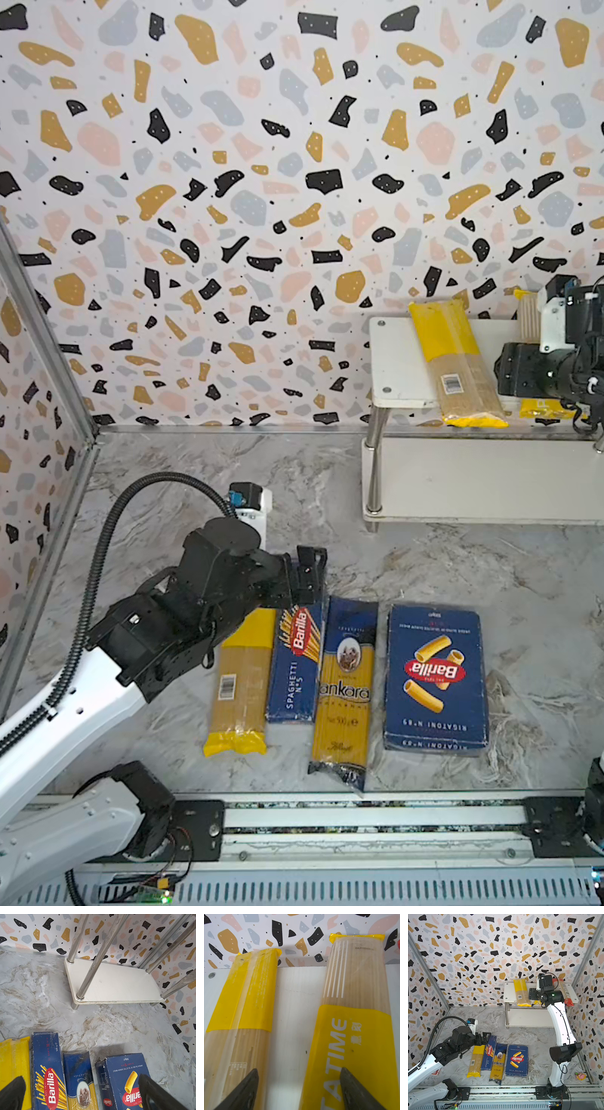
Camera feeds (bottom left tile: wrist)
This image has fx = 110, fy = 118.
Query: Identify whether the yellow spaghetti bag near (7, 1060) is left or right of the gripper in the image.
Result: left
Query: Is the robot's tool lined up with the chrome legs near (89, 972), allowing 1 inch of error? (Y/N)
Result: N
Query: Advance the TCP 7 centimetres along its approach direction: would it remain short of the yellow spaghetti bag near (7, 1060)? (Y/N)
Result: Y
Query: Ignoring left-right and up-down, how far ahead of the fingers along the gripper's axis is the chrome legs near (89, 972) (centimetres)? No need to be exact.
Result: about 25 centimetres
